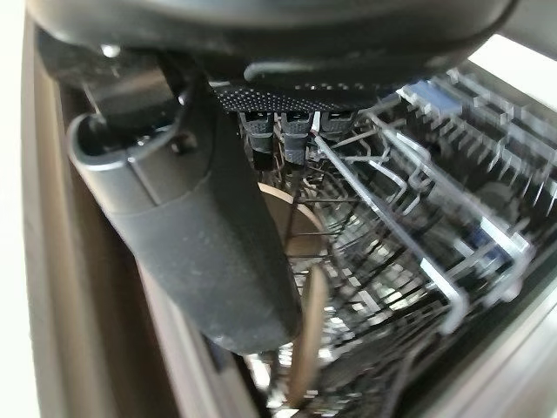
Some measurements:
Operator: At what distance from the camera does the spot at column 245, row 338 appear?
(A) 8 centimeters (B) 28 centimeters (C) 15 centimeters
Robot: (A) 8 centimeters
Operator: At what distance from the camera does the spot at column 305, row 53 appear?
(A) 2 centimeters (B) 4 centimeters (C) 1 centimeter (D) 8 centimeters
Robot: (B) 4 centimeters
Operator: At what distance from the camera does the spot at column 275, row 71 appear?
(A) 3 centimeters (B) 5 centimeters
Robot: (B) 5 centimeters
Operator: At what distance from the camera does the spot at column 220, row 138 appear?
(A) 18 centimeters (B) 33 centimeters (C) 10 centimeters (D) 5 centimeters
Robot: (D) 5 centimeters
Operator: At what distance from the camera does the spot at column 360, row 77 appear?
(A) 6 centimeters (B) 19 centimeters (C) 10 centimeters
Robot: (A) 6 centimeters
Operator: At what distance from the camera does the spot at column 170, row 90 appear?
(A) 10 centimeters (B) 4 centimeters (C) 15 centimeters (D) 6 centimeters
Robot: (B) 4 centimeters
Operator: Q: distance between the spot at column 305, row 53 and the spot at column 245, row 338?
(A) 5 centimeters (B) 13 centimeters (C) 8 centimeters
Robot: (C) 8 centimeters
